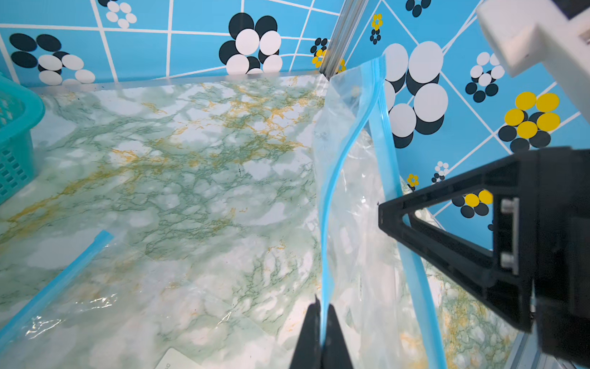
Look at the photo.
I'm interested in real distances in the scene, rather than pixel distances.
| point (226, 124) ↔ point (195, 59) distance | 15.1 centimeters. |
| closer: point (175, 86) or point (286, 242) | Point (286, 242). |
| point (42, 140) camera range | 36.2 centimeters. |
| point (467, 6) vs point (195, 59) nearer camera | Point (467, 6). |
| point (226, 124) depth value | 47.4 centimeters. |
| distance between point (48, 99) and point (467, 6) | 70.1 centimeters. |
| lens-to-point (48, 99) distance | 39.2 centimeters. |
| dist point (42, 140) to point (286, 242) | 36.2 centimeters. |
